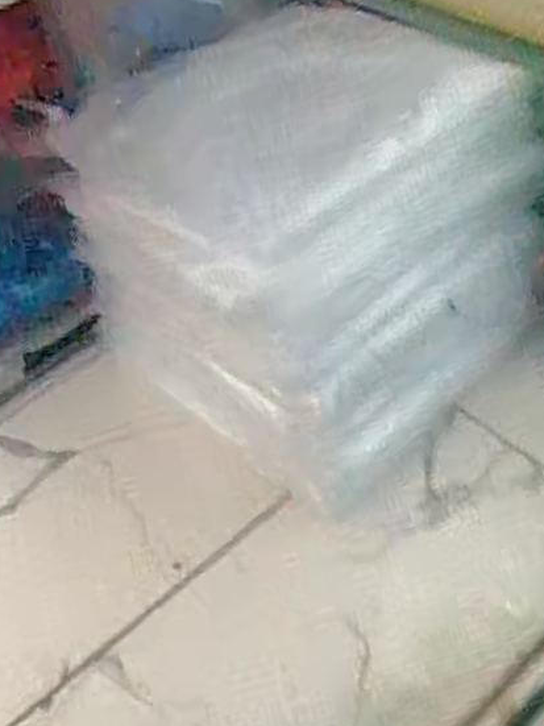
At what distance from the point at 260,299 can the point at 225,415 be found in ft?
0.502

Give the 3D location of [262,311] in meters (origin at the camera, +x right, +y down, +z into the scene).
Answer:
(-0.005, -0.030, 0.520)

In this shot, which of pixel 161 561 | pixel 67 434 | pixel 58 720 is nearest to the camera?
pixel 58 720

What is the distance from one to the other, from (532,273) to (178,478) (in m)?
0.296

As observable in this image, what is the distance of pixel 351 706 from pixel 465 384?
0.239 m

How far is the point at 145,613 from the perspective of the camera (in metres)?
0.593

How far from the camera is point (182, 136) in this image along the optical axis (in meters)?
0.653

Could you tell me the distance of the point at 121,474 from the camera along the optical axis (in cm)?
66.7

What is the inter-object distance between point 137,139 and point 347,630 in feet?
1.216

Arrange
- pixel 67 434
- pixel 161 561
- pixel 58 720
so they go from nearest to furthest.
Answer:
pixel 58 720 < pixel 161 561 < pixel 67 434

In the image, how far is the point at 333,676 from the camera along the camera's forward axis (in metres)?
0.554

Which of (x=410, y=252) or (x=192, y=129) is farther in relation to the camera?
(x=192, y=129)

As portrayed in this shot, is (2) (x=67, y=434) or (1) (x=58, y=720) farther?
(2) (x=67, y=434)

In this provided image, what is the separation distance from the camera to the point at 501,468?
0.638 m

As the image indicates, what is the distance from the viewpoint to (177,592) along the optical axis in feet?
1.966

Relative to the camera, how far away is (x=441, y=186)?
22.25 inches

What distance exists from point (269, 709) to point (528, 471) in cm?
24.3

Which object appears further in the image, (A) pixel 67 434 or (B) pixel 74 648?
(A) pixel 67 434

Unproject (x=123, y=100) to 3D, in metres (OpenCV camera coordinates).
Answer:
(-0.107, -0.189, 0.648)

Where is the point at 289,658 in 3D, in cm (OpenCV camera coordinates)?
(1.1, 18.3, 56.7)

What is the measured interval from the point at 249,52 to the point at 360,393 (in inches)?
10.16

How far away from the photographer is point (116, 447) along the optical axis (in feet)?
2.232

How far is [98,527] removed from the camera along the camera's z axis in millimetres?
649
